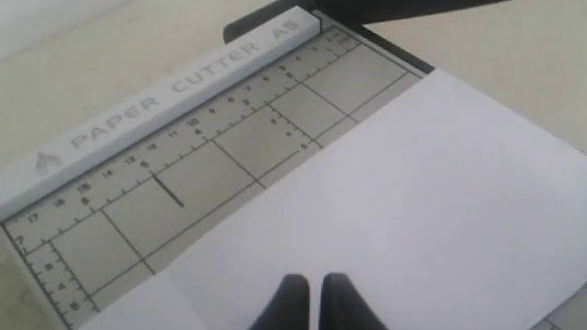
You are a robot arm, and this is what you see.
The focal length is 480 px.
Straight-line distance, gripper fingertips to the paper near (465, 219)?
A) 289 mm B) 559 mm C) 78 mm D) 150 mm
C
